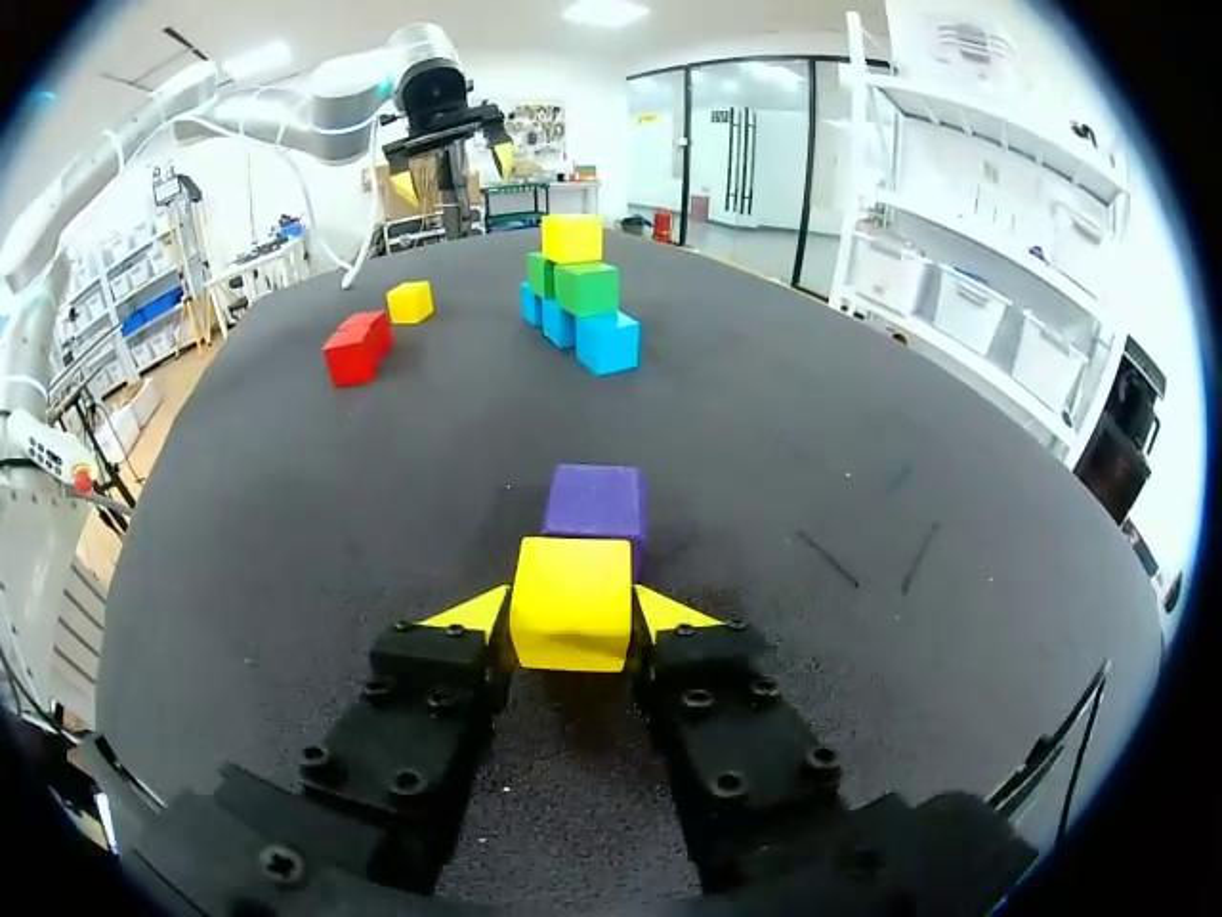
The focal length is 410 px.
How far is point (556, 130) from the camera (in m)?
3.71
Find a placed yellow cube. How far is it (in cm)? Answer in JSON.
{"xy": [409, 304], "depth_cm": 31.6}
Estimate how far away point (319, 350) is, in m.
0.29
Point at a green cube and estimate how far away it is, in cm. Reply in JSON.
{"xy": [587, 287], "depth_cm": 22.9}
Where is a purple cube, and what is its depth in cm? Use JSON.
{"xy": [596, 501], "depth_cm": 12.1}
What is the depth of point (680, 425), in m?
0.20
